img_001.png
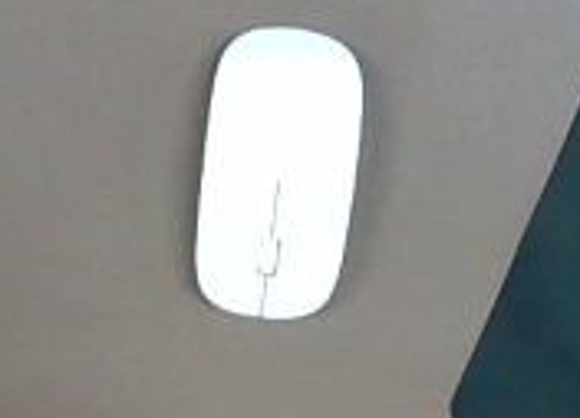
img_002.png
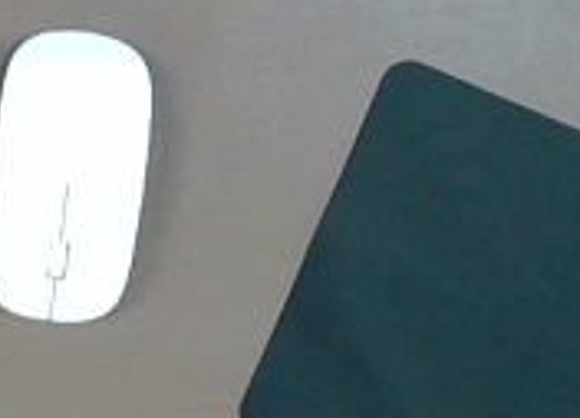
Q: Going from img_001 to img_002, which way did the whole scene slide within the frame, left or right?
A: left
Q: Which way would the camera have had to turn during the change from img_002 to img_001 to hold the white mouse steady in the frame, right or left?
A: right
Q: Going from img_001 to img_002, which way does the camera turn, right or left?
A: right
